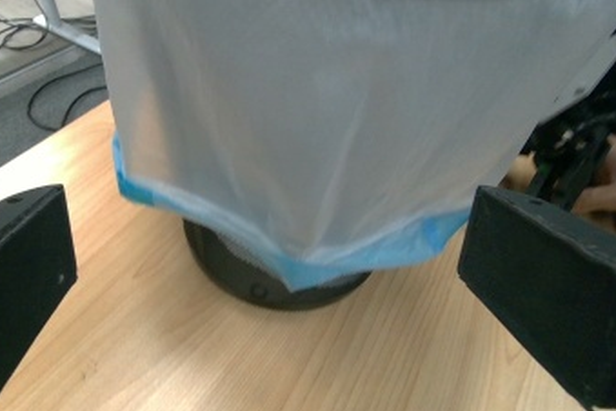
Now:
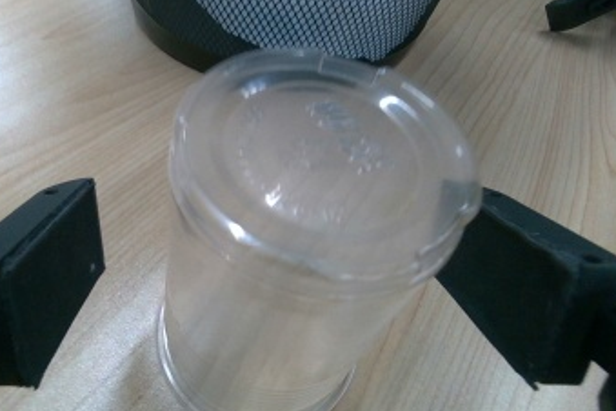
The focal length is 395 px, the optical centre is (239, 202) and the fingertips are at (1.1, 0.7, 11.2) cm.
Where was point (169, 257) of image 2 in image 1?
out of view
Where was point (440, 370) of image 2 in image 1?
out of view
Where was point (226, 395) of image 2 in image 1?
out of view
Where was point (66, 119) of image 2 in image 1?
[160, 349]
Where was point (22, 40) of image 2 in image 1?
[120, 281]
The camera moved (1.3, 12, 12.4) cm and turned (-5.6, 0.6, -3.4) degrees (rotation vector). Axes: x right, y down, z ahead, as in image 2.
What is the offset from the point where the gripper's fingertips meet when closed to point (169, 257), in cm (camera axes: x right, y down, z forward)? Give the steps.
In image 1: out of view, so can't triangulate
Estimated depth ≈ 14.0 cm
Right of the camera = (x − centre x) × depth ÷ focal length = (169 − 239) × 14.0 ÷ 395 = -2.5 cm
Down from the camera = (y − centre y) × depth ÷ focal length = (257 − 202) × 14.0 ÷ 395 = 1.9 cm
From the fingertips = (right, down, depth) − fingertips = (-2.5, 1.9, 14.0) − (1.1, 0.7, 11.2) = (-3.6, 1.2, 2.8) cm
Between the fingers? no
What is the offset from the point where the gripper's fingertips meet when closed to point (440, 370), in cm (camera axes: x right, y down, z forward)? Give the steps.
In image 1: out of view, so can't triangulate
Estimated depth ≈ 13.5 cm
Right of the camera = (x − centre x) × depth ÷ focal length = (440 − 239) × 13.5 ÷ 395 = 6.9 cm
Down from the camera = (y − centre y) × depth ÷ focal length = (370 − 202) × 13.5 ÷ 395 = 5.7 cm
From the fingertips = (right, down, depth) − fingertips = (6.9, 5.7, 13.5) − (1.1, 0.7, 11.2) = (5.8, 5.0, 2.3) cm
Between the fingers? no
